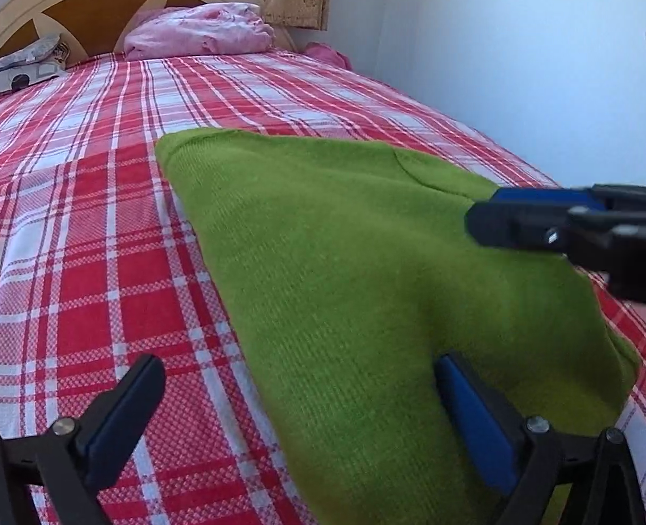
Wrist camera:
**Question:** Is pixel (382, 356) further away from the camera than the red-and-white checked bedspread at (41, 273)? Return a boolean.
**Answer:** False

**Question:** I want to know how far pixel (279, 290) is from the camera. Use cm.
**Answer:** Maybe 11.9 cm.

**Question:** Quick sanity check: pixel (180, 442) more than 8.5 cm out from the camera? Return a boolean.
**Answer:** True

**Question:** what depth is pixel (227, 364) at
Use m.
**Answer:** That's 0.144 m.

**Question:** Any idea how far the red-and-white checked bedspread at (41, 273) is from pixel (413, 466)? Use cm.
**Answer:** Around 22.7 cm.

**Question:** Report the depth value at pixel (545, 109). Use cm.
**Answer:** Maybe 100.8 cm.

